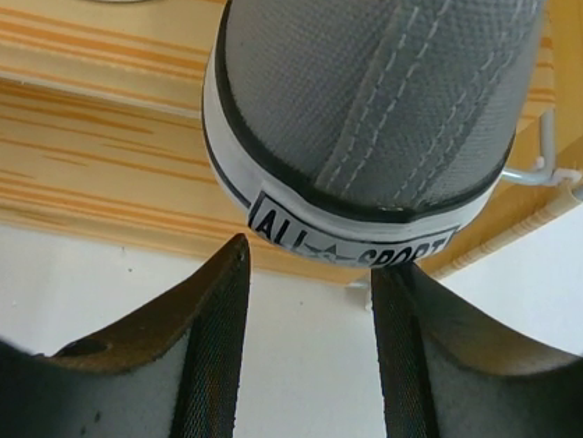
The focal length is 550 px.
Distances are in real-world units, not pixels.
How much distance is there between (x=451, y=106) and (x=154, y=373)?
0.177ft

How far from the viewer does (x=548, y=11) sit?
0.170 metres

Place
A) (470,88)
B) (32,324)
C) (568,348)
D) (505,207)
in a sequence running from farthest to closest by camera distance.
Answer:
1. (568,348)
2. (32,324)
3. (505,207)
4. (470,88)

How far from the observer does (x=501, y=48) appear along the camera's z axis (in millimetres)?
72

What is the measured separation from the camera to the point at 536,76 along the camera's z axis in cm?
16.1

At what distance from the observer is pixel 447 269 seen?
22.3 centimetres

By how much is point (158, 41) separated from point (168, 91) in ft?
0.055

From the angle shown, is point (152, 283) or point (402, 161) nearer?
point (402, 161)

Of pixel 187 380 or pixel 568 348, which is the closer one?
pixel 187 380

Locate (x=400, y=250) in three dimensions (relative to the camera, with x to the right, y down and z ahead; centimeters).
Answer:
(2.1, 0.6, 10.3)

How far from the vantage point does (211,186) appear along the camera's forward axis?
282 mm

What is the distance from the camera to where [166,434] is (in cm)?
6.8

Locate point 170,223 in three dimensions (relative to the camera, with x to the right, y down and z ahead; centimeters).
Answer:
(-5.9, 0.2, 27.2)

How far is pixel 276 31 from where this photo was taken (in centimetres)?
8.2

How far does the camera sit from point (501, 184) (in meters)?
0.179

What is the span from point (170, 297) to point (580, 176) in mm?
108

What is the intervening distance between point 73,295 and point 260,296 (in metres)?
0.089

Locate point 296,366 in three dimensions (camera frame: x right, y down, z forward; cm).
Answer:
(0.3, 7.2, 27.4)

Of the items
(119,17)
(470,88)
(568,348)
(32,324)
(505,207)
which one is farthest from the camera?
(568,348)

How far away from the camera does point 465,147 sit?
0.086 metres

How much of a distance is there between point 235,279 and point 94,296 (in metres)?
0.171

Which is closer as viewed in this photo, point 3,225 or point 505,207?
point 505,207

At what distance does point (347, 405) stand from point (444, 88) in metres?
0.224
